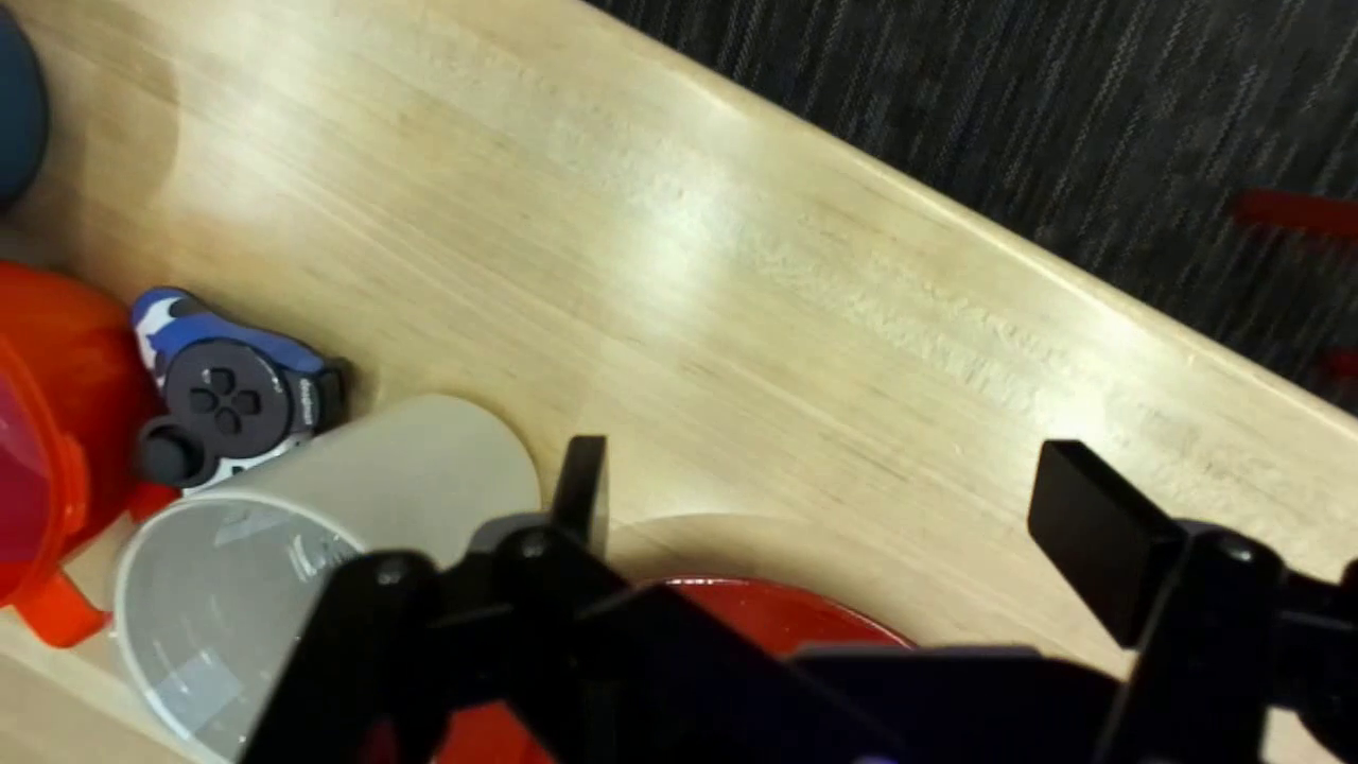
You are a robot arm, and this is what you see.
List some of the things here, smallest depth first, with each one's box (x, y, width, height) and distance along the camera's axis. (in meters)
white cup: [114, 395, 428, 367]; 0.254 m
orange mug: [0, 262, 174, 385]; 0.283 m
game controller: [132, 288, 215, 206]; 0.288 m
red bowl: [437, 577, 478, 187]; 0.298 m

